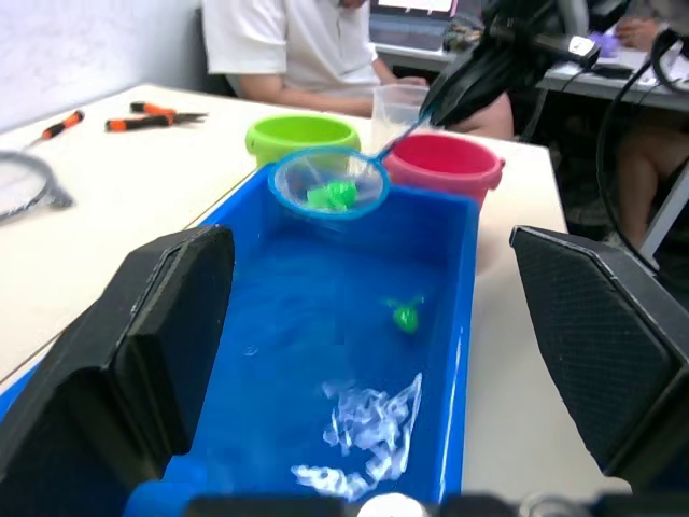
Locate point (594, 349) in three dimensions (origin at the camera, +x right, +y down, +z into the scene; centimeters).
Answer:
(4.1, 1.5, 6.8)

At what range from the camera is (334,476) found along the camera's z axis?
216 millimetres

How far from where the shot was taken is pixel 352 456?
0.739 ft

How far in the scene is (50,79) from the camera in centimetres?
65.3

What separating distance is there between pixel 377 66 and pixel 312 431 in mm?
1029

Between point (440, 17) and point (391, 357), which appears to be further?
point (440, 17)

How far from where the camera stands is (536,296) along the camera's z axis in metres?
0.09

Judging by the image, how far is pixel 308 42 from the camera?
89.6 cm

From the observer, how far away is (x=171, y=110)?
2.235ft

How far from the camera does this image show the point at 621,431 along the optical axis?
0.06 meters

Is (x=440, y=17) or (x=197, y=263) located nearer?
(x=197, y=263)

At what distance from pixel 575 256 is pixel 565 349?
0.057 ft

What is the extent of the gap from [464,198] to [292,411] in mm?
204

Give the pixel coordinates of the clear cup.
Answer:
[398, 102]

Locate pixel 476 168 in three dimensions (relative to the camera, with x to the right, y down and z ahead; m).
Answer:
(0.111, -0.075, 0.346)

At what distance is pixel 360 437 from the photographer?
0.23m

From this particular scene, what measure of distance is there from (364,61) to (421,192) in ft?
2.58

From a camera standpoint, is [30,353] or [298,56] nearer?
[30,353]
